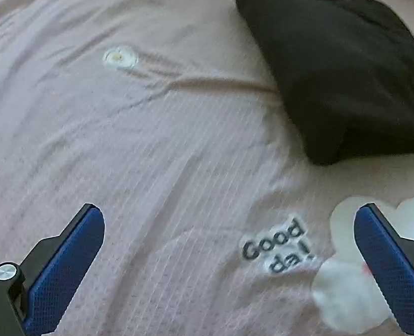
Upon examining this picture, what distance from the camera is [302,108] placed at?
0.691 ft

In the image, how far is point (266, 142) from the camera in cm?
23.0

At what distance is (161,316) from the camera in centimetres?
14.8

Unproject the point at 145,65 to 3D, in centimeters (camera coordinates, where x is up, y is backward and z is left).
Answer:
(9.4, -27.1, 5.7)

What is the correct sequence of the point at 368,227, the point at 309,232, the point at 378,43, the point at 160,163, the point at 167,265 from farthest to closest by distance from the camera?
the point at 378,43
the point at 160,163
the point at 309,232
the point at 167,265
the point at 368,227

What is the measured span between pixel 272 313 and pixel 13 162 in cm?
19.4

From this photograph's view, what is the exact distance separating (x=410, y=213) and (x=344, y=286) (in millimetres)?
85

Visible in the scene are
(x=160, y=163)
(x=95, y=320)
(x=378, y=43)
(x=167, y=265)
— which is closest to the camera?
(x=95, y=320)

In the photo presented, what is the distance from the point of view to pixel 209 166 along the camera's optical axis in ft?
0.695

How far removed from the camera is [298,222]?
0.191 m

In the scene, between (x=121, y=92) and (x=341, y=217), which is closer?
(x=341, y=217)

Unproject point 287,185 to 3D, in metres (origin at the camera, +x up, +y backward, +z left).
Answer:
(-0.012, -0.207, -0.054)

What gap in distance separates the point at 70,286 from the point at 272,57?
8.94 inches

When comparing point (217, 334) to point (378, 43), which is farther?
point (378, 43)

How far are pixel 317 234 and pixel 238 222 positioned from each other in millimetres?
52

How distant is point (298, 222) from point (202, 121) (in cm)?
10.6

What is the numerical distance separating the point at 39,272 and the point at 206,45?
0.276 m

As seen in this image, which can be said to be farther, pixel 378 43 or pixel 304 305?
pixel 378 43

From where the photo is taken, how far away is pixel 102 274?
157mm

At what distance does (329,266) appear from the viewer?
17.3cm

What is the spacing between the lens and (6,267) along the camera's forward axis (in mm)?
72

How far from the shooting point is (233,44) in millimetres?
301

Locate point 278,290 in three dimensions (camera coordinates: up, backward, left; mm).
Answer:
(-71, -163, -39)
